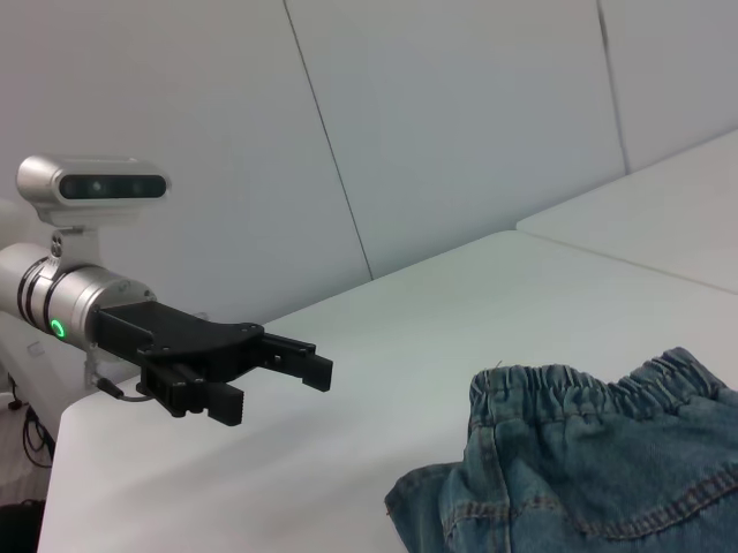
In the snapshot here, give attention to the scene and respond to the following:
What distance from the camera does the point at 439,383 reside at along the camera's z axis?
59.9 cm

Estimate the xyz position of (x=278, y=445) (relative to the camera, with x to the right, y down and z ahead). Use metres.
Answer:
(-0.082, 0.139, 0.583)

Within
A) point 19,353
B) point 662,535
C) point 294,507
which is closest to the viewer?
point 662,535

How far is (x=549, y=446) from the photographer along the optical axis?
41.9cm

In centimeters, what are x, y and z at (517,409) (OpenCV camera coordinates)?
(8.6, 8.0, 42.7)

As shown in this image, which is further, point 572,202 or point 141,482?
point 572,202

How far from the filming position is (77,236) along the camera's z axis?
477 mm

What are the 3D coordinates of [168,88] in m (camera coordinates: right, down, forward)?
(-0.230, -0.211, 0.779)

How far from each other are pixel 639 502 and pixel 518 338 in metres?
0.257

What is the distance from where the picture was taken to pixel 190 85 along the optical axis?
78.6cm

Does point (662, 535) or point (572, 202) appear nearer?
point (662, 535)

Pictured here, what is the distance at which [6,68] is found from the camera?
28.31 inches

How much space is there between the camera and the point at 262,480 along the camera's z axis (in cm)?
54.1

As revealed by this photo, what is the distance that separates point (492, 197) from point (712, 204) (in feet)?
0.883

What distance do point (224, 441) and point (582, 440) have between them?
1.082 feet

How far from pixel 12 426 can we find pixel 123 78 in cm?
263.2

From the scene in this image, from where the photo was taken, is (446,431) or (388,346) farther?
(388,346)

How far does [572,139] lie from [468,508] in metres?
0.691

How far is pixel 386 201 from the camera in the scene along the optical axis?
0.903m

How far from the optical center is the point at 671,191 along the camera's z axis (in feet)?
2.876

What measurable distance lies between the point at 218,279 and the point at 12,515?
1.649 ft

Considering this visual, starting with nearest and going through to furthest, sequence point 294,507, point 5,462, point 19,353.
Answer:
point 294,507 → point 19,353 → point 5,462

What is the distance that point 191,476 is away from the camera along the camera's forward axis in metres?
0.578
